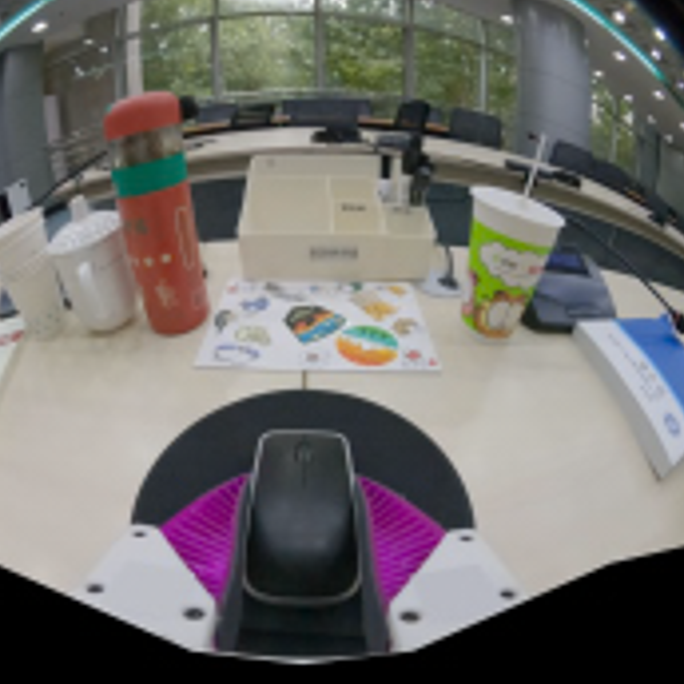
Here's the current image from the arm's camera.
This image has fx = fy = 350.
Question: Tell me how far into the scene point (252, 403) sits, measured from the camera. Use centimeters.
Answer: 24.8 cm

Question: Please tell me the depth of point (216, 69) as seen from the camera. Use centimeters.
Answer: 341.9 cm

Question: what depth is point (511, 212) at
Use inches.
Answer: 9.4 in

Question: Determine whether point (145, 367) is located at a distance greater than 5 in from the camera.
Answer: Yes

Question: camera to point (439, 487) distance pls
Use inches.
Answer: 8.0 in

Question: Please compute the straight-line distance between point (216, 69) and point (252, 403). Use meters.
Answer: 5.194 m

